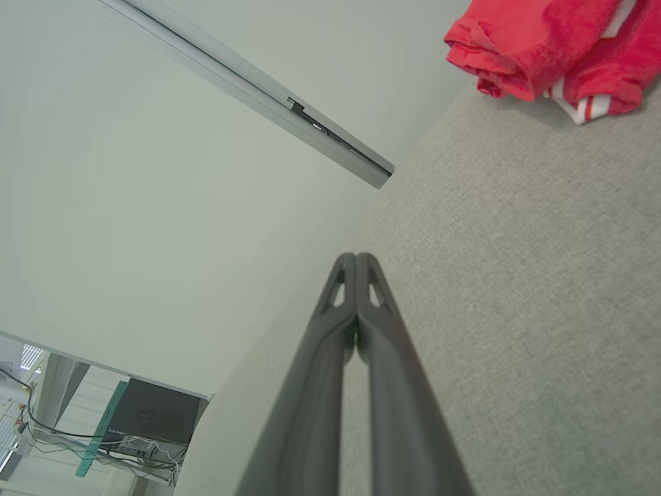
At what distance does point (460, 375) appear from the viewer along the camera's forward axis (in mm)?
184

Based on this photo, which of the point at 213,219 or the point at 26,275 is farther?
the point at 26,275

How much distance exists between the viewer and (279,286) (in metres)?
0.921

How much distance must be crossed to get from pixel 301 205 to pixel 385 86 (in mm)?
310

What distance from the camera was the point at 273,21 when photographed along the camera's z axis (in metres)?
0.581

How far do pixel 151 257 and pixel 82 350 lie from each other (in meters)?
0.456

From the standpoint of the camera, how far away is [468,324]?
0.194 meters

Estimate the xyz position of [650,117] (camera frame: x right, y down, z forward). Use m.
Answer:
(0.163, -0.067, 0.152)

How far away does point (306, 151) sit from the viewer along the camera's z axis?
71.3 cm

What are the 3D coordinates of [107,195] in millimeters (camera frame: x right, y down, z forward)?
(-483, -114, 766)

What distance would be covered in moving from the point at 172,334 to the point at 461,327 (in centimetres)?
100.7

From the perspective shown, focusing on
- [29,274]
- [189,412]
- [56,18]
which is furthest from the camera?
[189,412]

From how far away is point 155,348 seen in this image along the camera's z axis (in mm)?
1057

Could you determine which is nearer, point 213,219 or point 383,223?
point 383,223

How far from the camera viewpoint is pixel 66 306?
957 mm

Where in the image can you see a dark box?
[155,412]

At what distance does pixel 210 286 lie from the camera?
3.019 ft

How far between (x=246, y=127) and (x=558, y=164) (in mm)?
611
